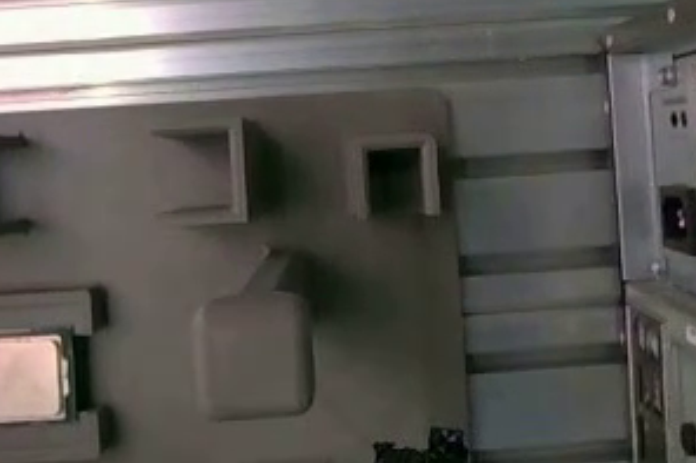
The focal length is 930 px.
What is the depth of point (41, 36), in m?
0.38
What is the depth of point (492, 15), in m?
0.39
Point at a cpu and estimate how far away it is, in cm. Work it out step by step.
Position in the image: (27, 377)
Opposite edges: (25, 332), (25, 421)
Size in pixels = 421 - 332 = 89 px
Actual size ≈ 3.4 cm
Distance = focal length × actual size / size in pixels = 930 × 3.4 / 89 = 35.5 cm
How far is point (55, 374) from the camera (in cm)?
35.7
